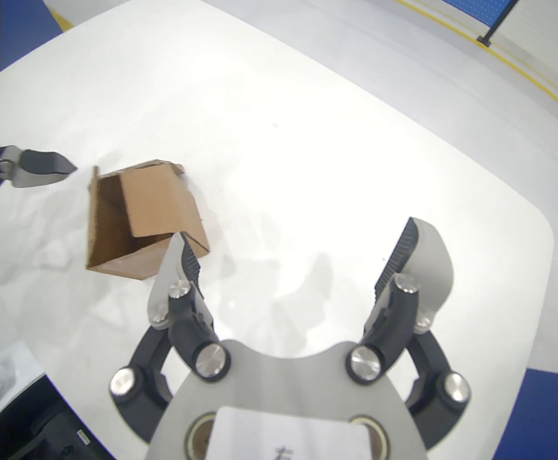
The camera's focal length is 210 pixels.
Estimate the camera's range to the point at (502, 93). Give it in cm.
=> 155.6
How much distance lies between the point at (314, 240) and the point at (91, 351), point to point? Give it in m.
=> 0.278
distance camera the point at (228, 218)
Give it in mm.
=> 268
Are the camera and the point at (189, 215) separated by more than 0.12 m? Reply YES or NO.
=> YES
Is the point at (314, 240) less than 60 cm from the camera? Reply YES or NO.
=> YES
